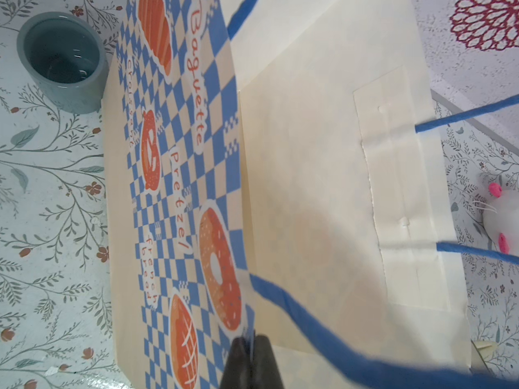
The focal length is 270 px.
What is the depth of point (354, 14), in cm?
19.4
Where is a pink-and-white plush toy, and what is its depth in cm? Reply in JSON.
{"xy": [517, 225], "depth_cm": 53.2}
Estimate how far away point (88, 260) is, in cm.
33.0
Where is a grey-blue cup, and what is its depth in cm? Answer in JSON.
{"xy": [59, 45], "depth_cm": 31.2}
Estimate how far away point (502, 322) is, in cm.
59.2
